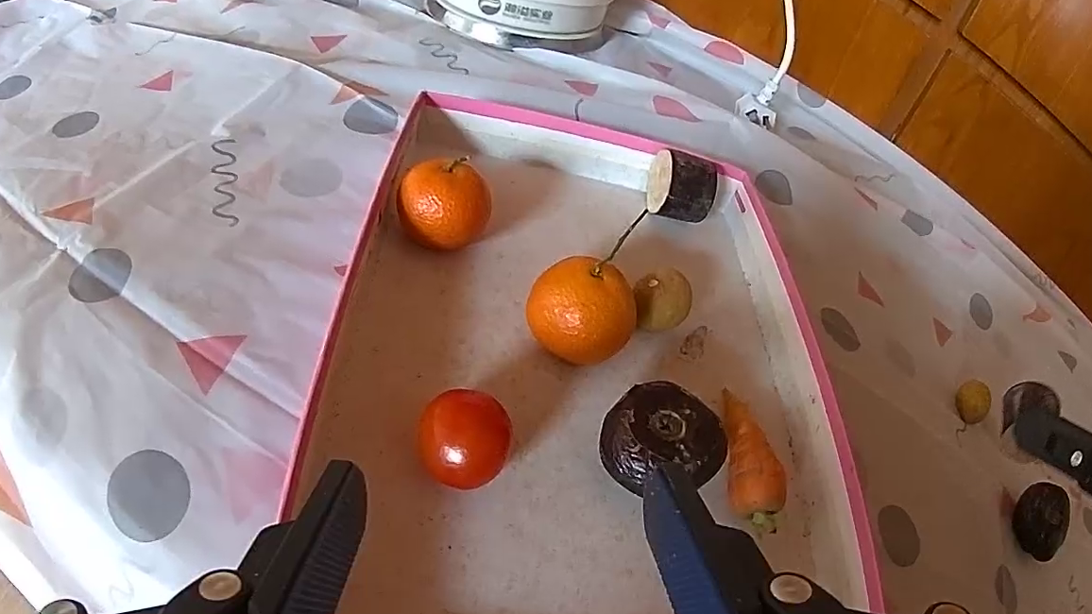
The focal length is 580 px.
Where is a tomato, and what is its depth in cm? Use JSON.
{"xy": [462, 430], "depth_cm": 16.7}
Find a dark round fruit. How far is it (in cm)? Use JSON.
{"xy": [656, 426], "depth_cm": 18.3}
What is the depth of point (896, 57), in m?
0.40
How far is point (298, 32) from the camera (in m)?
0.36
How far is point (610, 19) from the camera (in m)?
0.48
